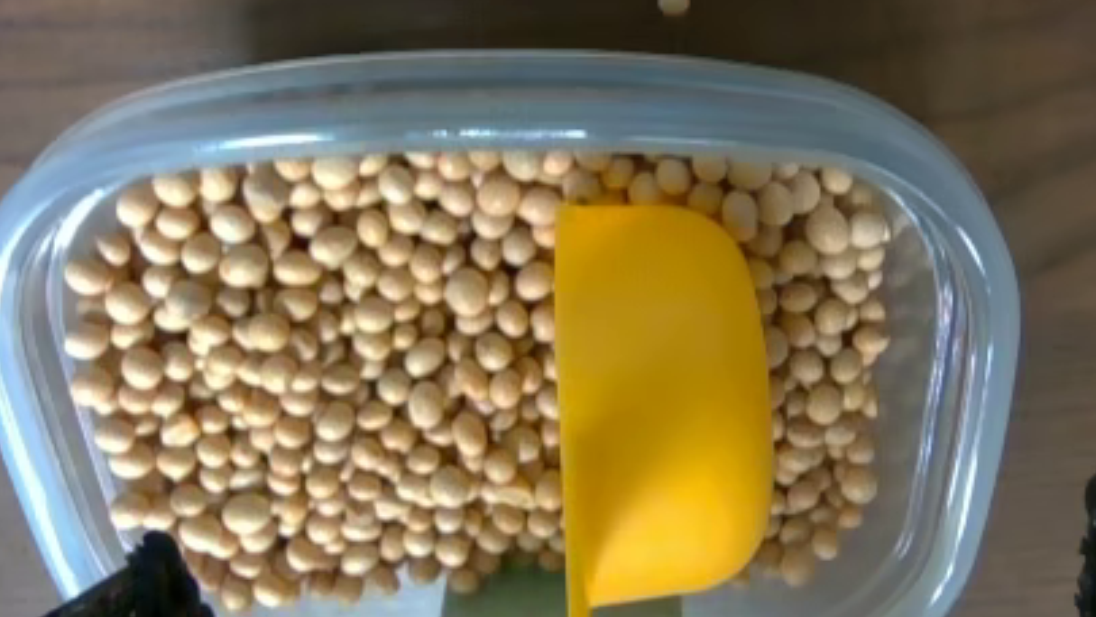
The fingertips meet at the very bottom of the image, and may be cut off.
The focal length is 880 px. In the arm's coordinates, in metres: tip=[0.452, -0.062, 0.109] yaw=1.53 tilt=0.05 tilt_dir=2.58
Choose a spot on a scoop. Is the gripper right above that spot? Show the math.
Scoop: at (661, 380)
Spot straight below the gripper: (605, 414)
Gap right in the image ≈ 0.008 m
Gap up in the image ≈ 0.004 m
Image right, in the arm's axes = (cos(yaw), sin(yaw)) = (cos(1.53), sin(1.53)) = (0.041, 0.999)
Image up, in the arm's axes = (-sin(yaw), cos(yaw)) = (-0.999, 0.041)
Move = gap right × image right + gap up × image up = 0.008 × (0.041, 0.999) + 0.004 × (-0.999, 0.041) = (-0.004, 0.008) m
Target = tip + move = (0.452, -0.062) + (-0.004, 0.008) = (0.448, -0.054) m
Length of the move = √((-0.004)² + 0.008²) = 0.009 m
Lined up (within 0.02 m)? 0.009 < 0.02, so yes
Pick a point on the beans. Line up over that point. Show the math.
Beans: at (353, 391)
Spot straight below the gripper: (605, 414)
Gap right in the image ≈ -0.045 m
Gap up in the image ≈ -0.009 m (measured parallel to the ground, though from here the point appears above the landing spot)
Image right, in the arm's axes = (cos(yaw), sin(yaw)) = (cos(1.53), sin(1.53)) = (0.041, 0.999)
Image up, in the arm's axes = (-sin(yaw), cos(yaw)) = (-0.999, 0.041)
Move = gap right × image right + gap up × image up = -0.045 × (0.041, 0.999) + (-0.009) × (-0.999, 0.041) = (0.007, -0.045) m
Target = tip + move = (0.452, -0.062) + (0.007, -0.045) = (0.459, -0.107) m
Length of the move = √(0.007² + (-0.045)²) = 0.046 m
Lined up to begin with (within 0.02 m)? 0.046 ≥ 0.02, so no
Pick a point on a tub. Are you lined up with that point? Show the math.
Tub: at (25, 258)
Spot straight below the gripper: (605, 414)
Gap right in the image ≈ -0.086 m
Gap up in the image ≈ 0.023 m
Image right, in the arm's axes = (cos(yaw), sin(yaw)) = (cos(1.53), sin(1.53)) = (0.041, 0.999)
Image up, in the arm's axes = (-sin(yaw), cos(yaw)) = (-0.999, 0.041)
Move = gap right × image right + gap up × image up = -0.086 × (0.041, 0.999) + 0.023 × (-0.999, 0.041) = (-0.027, -0.085) m
Target = tip + move = (0.452, -0.062) + (-0.027, -0.085) = (0.425, -0.147) m
Length of the move = √((-0.027)² + (-0.085)²) = 0.089 m
Lined up (within 0.02 m)? 0.089 ≥ 0.02, so no
